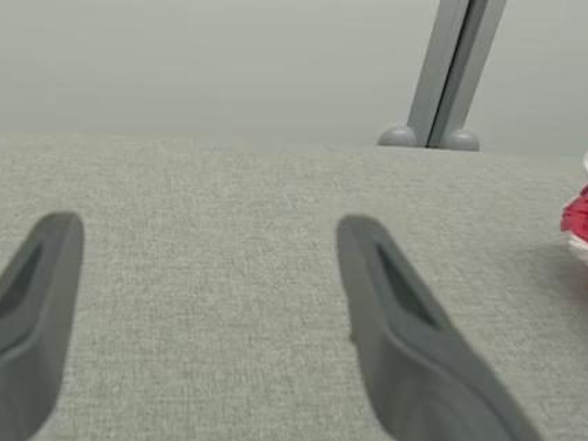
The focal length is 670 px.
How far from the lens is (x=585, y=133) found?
2.501ft

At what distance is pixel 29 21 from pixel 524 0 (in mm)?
481

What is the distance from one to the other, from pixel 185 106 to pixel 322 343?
18.73 inches

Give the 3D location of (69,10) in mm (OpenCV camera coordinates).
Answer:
(-214, -200, 609)

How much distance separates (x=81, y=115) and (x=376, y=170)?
0.396 m

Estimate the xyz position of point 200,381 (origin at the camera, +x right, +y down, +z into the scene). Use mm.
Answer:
(-32, 55, 228)

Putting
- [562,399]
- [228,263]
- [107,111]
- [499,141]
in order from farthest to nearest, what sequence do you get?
[499,141] → [107,111] → [228,263] → [562,399]

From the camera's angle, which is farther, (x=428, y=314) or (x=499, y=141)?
(x=499, y=141)

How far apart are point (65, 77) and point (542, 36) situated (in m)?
0.483

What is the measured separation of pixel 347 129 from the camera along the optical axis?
2.366 feet

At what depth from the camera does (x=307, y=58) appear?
66.9 centimetres

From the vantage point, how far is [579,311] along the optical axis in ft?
0.948

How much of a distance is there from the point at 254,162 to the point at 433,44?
37.2 cm

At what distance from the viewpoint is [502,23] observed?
0.679 metres

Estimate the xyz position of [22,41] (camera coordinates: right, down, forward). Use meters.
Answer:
(-0.264, -0.174, 0.620)

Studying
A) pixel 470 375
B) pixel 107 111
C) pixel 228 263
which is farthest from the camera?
pixel 107 111

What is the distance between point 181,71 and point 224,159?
0.311m

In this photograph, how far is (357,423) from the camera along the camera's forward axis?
22.3 centimetres

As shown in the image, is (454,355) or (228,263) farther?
(228,263)

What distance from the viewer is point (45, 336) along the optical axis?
3.19 inches

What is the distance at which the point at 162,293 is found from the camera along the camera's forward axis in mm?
261

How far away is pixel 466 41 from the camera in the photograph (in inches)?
27.36
